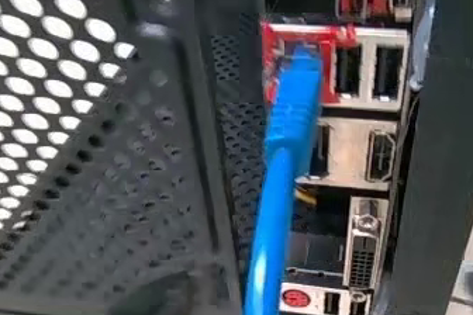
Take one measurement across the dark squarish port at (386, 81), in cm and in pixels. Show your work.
True size ≈ 1.2 cm
Edge pixels: (385, 100), (390, 49)
Size in the image = sqrt((390 - 385)^2 + (100 - 49)^2) = 51 px
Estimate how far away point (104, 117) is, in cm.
13.5
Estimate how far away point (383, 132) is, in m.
0.132
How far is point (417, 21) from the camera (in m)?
0.113
